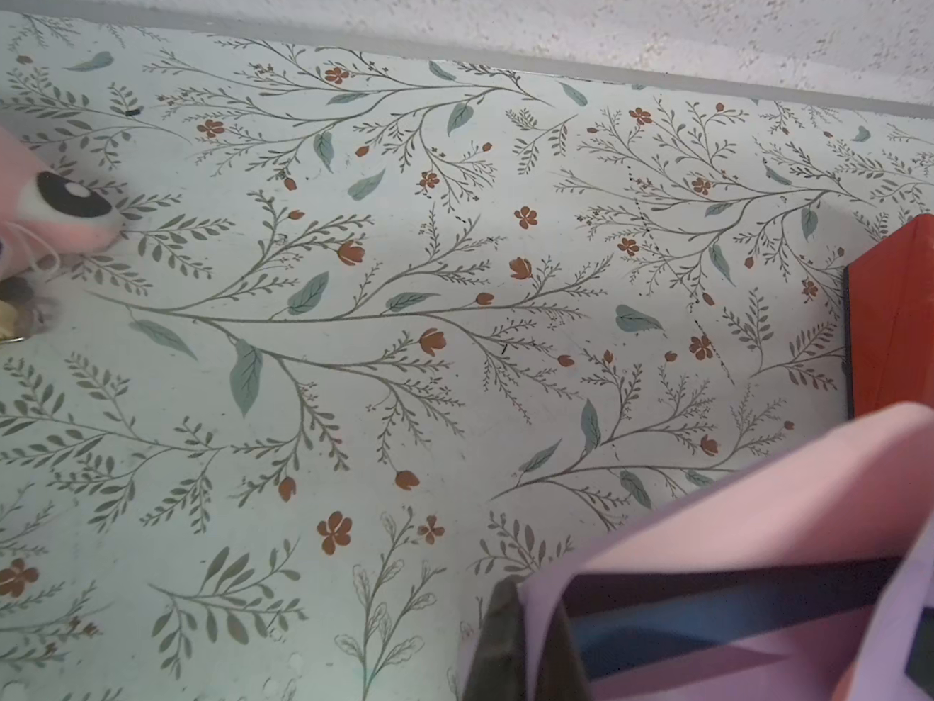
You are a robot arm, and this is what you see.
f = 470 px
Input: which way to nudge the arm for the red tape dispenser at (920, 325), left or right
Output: right
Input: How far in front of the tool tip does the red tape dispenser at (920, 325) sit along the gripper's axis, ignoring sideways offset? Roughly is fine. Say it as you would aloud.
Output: one hundred eighty-seven millimetres
